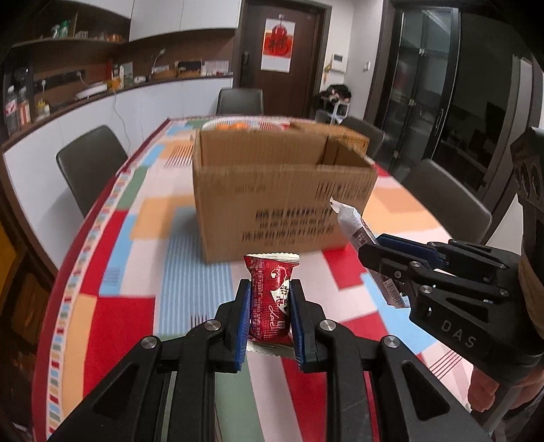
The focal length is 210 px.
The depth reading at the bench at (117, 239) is 30.1 centimeters.
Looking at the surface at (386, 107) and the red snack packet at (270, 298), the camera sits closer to the red snack packet at (270, 298).
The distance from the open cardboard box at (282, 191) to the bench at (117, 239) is 30.0 centimeters.
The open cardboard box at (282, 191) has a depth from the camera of 23.3 centimeters.
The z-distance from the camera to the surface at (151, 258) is 28.5 centimeters.
